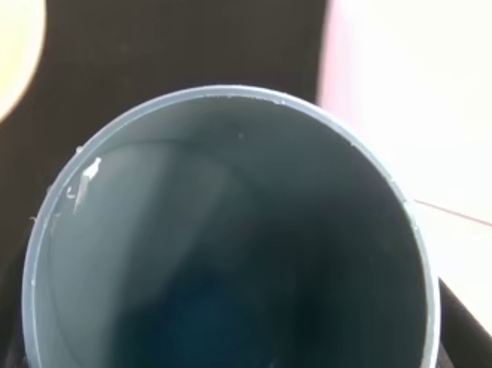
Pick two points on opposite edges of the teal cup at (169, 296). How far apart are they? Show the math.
True size ~ 6.5 cm
Edge pixels: (23, 296), (437, 296)
Size in pixels = 437 - 23 = 414 px
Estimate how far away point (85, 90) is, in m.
0.288
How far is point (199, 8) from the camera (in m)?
0.317
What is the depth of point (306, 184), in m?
0.100
